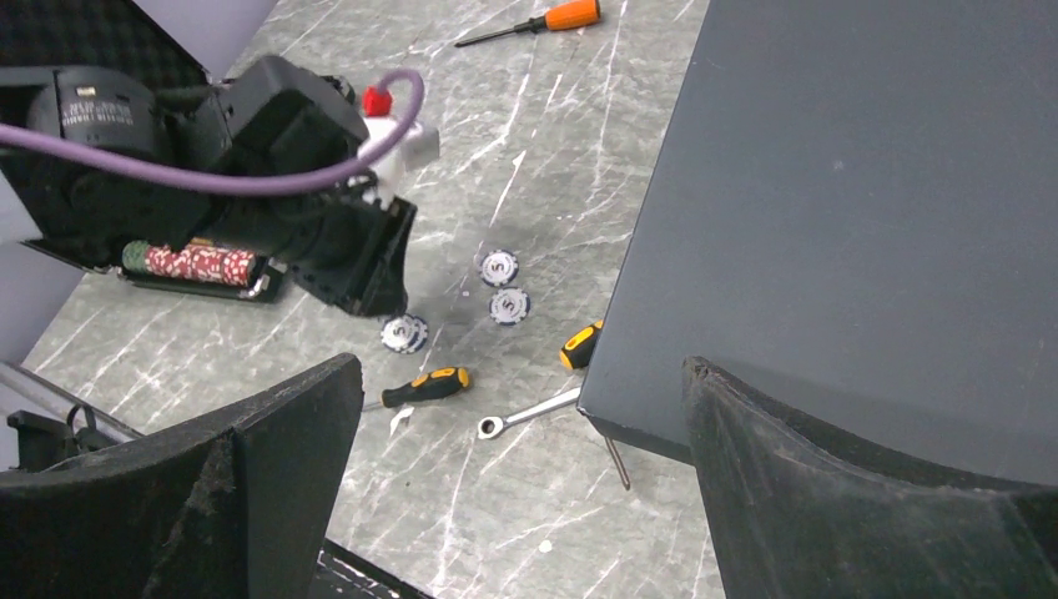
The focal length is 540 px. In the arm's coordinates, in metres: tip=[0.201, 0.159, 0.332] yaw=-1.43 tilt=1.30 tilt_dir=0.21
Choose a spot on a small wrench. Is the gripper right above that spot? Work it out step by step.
Small wrench: at (494, 424)
Spot straight below the gripper: (634, 478)
Error right in the image ≈ -0.120 m
Error up in the image ≈ 0.048 m
Image right, in the arm's axes = (cos(yaw), sin(yaw)) = (cos(-1.43), sin(-1.43)) = (0.140, -0.990)
Image up, in the arm's axes = (-sin(yaw), cos(yaw)) = (0.990, 0.140)
Move = error right × image right + error up × image up = -0.120 × (0.140, -0.990) + 0.048 × (0.990, 0.140) = (0.031, 0.126) m
Goal = tip + move = (0.201, 0.159) + (0.031, 0.126) = (0.232, 0.285) m
Length of the move = √(0.031² + 0.126²) = 0.130 m
Lined up (within 0.02 m)? 0.130 ≥ 0.02, so no
